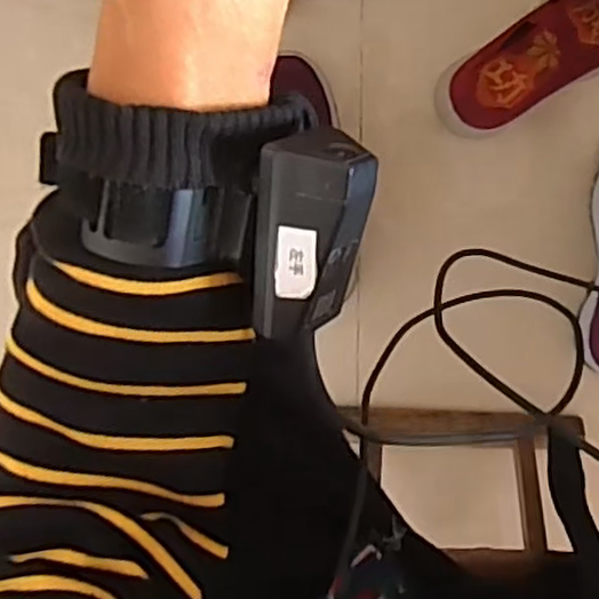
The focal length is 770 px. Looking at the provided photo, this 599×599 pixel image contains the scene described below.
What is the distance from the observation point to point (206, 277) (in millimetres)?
265

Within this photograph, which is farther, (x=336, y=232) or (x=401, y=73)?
(x=401, y=73)

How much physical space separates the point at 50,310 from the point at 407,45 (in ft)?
1.802

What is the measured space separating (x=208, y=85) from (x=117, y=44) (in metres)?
0.028

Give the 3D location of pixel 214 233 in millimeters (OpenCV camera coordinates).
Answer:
(-26, -22, 256)

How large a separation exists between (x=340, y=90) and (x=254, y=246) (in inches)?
19.92

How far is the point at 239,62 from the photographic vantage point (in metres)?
0.237

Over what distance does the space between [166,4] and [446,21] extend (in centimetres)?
56.0

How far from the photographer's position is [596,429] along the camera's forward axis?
0.756m

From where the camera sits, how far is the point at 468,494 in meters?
0.846

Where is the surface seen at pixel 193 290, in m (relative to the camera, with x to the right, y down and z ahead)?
(-0.033, -0.004, 0.265)

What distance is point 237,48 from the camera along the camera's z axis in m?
0.234

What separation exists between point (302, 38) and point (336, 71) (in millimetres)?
44

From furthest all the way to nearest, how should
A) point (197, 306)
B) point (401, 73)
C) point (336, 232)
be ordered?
point (401, 73) → point (197, 306) → point (336, 232)

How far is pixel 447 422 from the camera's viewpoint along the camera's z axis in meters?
0.771

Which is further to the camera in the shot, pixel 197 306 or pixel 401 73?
pixel 401 73

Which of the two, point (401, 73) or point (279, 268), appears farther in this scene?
point (401, 73)

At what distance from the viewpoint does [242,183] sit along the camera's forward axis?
0.816 ft

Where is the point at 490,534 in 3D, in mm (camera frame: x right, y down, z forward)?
(210, 249, 841)

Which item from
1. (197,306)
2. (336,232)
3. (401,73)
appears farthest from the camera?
(401,73)

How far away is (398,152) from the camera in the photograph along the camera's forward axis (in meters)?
0.749

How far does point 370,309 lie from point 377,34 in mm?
272

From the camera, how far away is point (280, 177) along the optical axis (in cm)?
23.6
